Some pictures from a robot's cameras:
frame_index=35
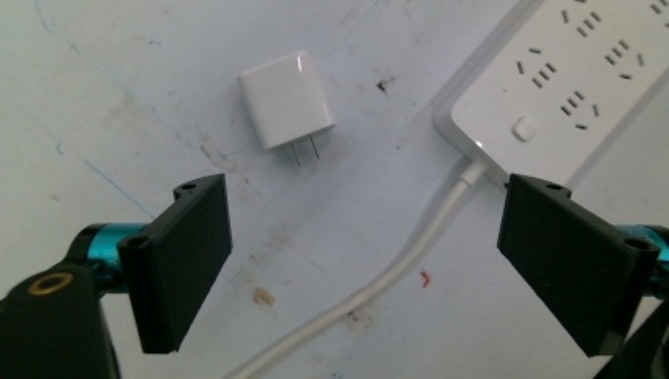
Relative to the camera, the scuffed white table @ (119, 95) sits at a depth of 22.3 centimeters.
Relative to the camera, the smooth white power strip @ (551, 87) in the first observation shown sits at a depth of 20.9 centimeters.
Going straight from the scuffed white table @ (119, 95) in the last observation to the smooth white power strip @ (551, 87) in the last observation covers 27.5 centimeters.
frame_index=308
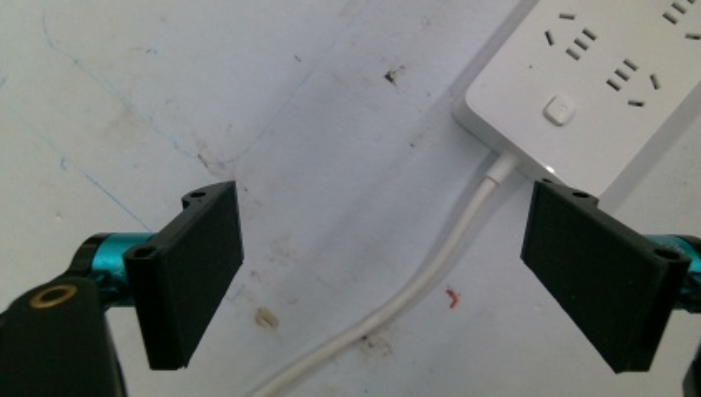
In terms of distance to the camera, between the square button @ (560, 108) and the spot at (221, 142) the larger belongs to the spot at (221, 142).
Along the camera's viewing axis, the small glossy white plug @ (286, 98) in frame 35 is 20.1 centimeters out.
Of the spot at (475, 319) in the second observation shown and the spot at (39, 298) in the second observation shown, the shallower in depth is the spot at (39, 298) in the second observation shown.
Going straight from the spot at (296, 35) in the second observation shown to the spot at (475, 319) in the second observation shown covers 20.1 centimeters.
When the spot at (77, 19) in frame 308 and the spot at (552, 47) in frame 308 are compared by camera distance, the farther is the spot at (77, 19) in frame 308.
